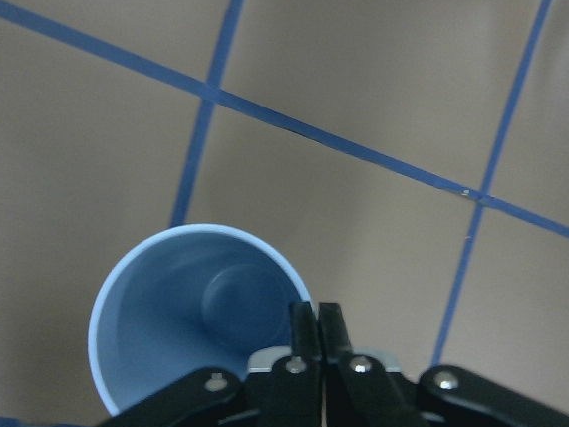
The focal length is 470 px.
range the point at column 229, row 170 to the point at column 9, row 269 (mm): 146
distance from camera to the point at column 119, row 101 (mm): 286
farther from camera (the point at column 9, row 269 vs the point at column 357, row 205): point at column 357, row 205
